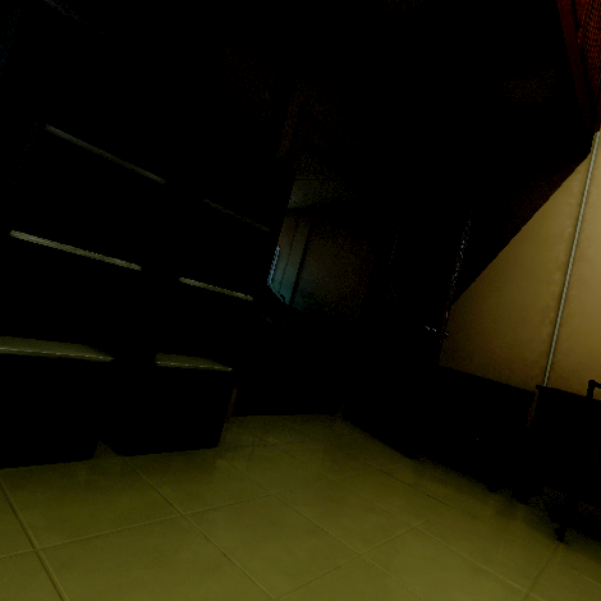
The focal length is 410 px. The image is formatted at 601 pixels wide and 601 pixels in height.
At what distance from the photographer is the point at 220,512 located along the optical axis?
170 cm

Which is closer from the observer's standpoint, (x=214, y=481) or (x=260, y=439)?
(x=214, y=481)

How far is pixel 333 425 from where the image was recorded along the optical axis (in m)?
3.60

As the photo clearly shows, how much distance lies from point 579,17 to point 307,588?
349 cm

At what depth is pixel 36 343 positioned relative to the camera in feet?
5.65

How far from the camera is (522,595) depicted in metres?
1.67

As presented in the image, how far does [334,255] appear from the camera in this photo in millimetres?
7133

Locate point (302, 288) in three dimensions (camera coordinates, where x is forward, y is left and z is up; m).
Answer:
(7.45, -0.04, 0.24)

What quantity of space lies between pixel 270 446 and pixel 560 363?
7.91 ft

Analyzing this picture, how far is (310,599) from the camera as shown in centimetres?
132

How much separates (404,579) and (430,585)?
0.10 m

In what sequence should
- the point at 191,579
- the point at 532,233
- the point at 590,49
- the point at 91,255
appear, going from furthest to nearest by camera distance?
the point at 532,233, the point at 590,49, the point at 91,255, the point at 191,579

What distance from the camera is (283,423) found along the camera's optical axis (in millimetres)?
3225

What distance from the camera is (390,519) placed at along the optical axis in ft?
6.68

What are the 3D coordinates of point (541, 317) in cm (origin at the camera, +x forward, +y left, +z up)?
(343, -204, -14)

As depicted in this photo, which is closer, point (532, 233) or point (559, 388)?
point (559, 388)

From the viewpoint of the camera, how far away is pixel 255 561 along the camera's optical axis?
4.71 feet

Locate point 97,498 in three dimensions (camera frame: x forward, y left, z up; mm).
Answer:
(1570, 752, -731)

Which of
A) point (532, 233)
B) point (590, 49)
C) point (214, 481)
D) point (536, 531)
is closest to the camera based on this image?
point (214, 481)

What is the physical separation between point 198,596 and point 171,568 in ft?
0.45

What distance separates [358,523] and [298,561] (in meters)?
0.50

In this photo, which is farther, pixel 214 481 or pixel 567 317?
pixel 567 317

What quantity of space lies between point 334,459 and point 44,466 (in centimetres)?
165
